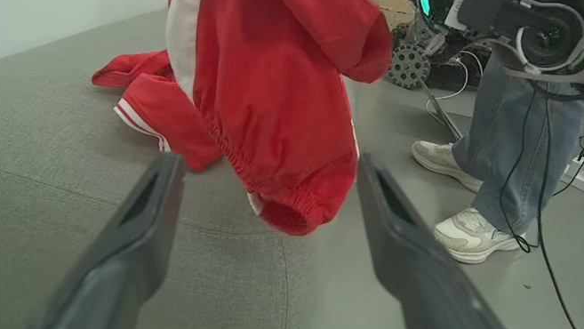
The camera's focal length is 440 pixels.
Query: Point column 116, row 130 — depth? Reply in plain English.
Result: Approximately 0.461m.
Query: Point column 272, row 239 — depth? Reply in plain English.
Result: Approximately 0.415m.
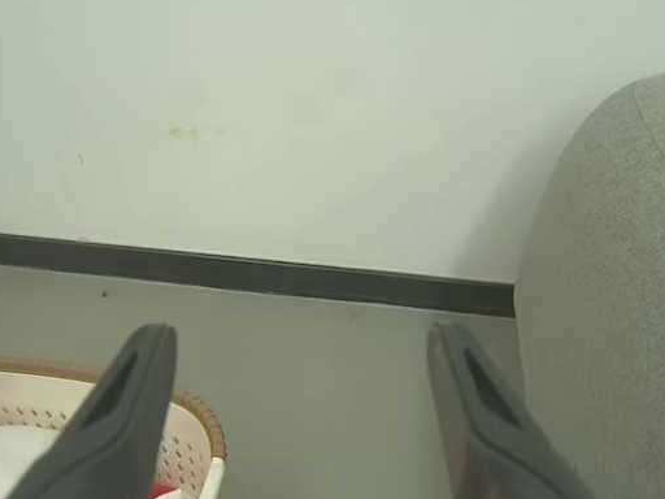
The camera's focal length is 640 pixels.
Query: Point column 303, row 285 — depth? Reply in plain English.
Result: Approximately 0.764m.
Query: Point column 173, row 159 — depth? Reply in plain English.
Result: Approximately 0.705m.
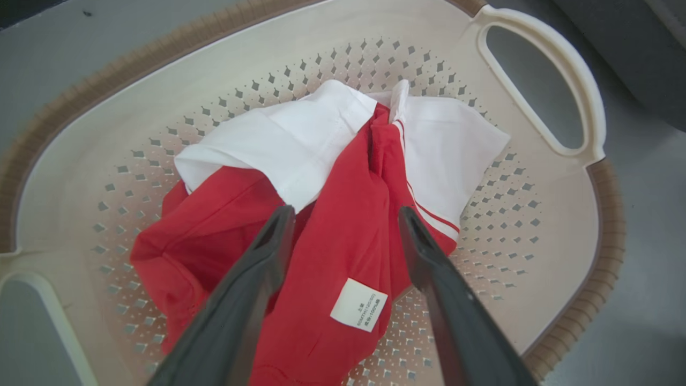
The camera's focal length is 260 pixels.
Query: Point column 129, row 117 — depth? Reply in plain English.
Result: Approximately 0.144m.
Query: Point column 396, row 33 — depth? Reply in plain English.
Result: Approximately 0.194m.
